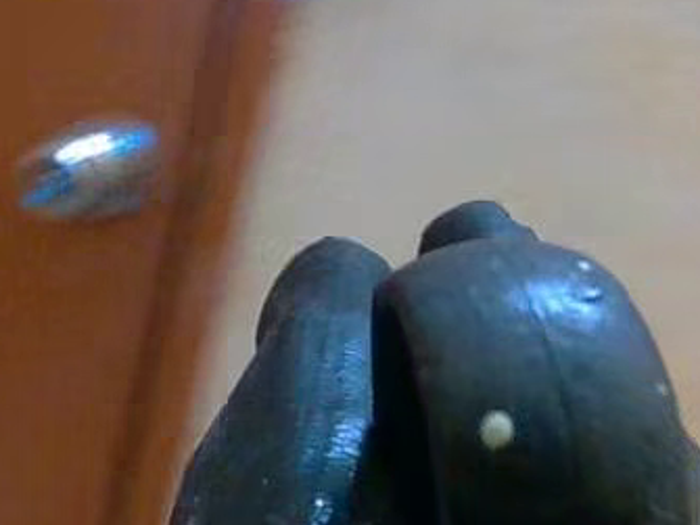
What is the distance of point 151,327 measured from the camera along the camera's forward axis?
21.58 inches

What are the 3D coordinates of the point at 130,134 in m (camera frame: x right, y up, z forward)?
(-0.130, 0.076, 0.503)

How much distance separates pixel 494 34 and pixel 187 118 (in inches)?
7.48

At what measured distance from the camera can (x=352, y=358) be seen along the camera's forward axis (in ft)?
0.224

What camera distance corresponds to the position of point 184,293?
535 mm

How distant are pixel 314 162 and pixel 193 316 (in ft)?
0.417

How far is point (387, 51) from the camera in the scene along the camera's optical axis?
0.468 meters

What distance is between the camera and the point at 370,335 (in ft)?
0.228

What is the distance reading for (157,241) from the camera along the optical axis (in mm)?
529

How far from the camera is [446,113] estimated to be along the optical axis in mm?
461

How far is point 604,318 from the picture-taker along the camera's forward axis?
0.063m

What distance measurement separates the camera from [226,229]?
517mm

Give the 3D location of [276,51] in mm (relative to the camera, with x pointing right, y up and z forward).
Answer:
(-42, 123, 492)

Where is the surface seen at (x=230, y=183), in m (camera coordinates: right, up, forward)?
(-0.071, 0.048, 0.512)
